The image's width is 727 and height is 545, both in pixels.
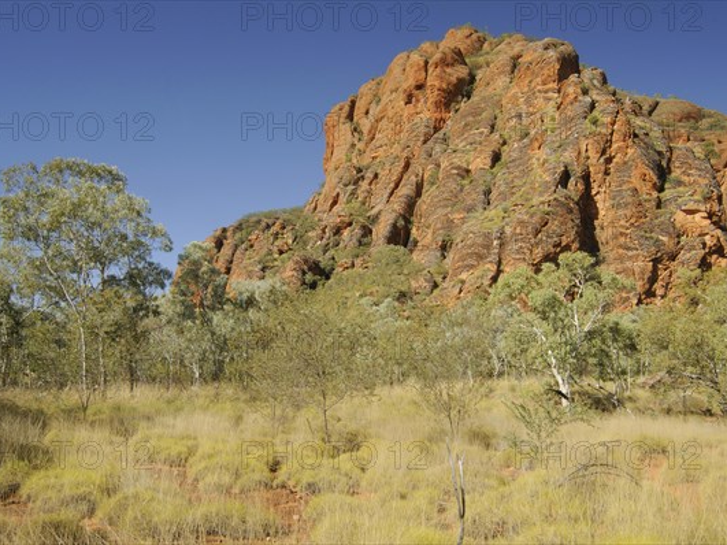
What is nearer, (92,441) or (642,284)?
(92,441)

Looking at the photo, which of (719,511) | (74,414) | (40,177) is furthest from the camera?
(40,177)

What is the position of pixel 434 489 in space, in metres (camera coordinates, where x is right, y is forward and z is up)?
(1.15, 7.35, -3.48)

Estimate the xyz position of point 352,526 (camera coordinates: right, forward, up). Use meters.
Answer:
(-0.13, 5.60, -3.09)

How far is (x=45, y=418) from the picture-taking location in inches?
447

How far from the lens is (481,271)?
4987cm

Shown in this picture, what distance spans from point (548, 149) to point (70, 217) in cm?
5542

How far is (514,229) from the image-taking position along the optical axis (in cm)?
5080

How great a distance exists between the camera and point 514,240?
5021 cm

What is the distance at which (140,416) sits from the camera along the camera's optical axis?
12866mm

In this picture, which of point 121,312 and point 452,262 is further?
point 452,262

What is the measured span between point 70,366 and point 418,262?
4616 centimetres

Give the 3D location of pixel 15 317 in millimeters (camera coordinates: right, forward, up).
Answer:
(-19262, 26022, -2471)

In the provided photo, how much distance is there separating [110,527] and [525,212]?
5181cm

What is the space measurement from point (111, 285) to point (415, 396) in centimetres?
1380

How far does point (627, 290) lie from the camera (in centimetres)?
4626

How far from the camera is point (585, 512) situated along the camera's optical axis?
6.19 m

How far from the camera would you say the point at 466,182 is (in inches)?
2668

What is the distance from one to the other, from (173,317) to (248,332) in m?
5.40

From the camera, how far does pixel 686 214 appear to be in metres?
49.4

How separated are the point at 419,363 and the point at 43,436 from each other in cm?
870

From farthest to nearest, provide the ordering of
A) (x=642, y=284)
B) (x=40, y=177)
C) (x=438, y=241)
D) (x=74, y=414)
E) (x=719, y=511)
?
1. (x=438, y=241)
2. (x=642, y=284)
3. (x=40, y=177)
4. (x=74, y=414)
5. (x=719, y=511)
